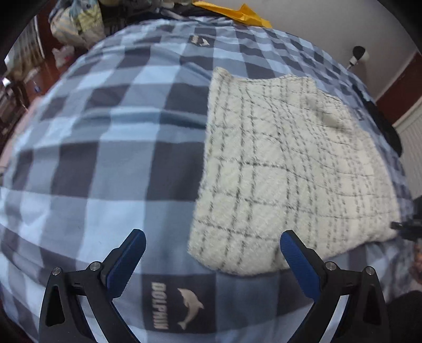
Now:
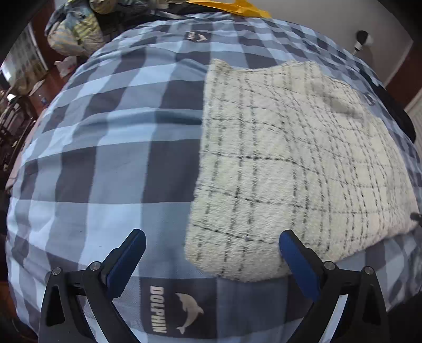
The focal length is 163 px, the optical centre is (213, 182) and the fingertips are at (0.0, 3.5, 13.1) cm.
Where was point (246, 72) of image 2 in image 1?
[246, 82]
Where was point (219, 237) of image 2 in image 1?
[221, 233]
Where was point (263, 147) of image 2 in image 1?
[261, 154]
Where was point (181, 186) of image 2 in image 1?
[184, 186]
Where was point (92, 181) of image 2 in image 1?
[92, 176]
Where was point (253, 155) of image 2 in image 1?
[252, 161]
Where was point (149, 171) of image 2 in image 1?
[152, 170]
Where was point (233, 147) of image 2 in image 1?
[234, 153]
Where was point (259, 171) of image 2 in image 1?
[257, 176]
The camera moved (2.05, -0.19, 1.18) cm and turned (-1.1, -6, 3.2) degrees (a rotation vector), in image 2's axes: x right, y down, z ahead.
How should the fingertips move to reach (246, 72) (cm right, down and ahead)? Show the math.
Match in image 1: (246, 82)
Lens distortion: too large to triangulate
Depth ≈ 22.8 cm
Right of the camera ≈ 5.5 cm
Down from the camera ≈ -18.8 cm
Offset = (right, down, depth) - fingertips = (5.5, -18.8, 22.8) - (0.0, 3.5, 13.1) = (5.5, -22.3, 9.7) cm
Would the fingertips close on that exact spot? no
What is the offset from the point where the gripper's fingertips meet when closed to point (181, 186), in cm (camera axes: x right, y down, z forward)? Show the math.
Match in image 1: (184, 186)
Lens distortion: small
With the camera's turn undone = (184, 186) rotated by (1.1, 6, -3.2) degrees = (202, 184)
Shift in x = 202 - 181 = 21 px
Pixels from centre = 202 - 213 = -11 px
Depth = (focal length × move right - pixels from centre × move ahead) / shift = (163 × 2.05 - (-11) × 1.18) / 21 = (334.15 - (-12.98)) / 21 = 347.13 / 21 = 16.5 cm
Right of the camera = (x - centre x) × depth / focal length = (181 - 213) × 16.5 / 163 = -3.2 cm
Down from the camera = (y - centre y) × depth / focal length = (186 - 182) × 16.5 / 163 = 0.4 cm
Offset = (right, down, depth) - fingertips = (-3.2, 0.4, 16.5) - (0.0, 3.5, 13.1) = (-3.2, -3.1, 3.4) cm
Would the fingertips close on that exact spot? no
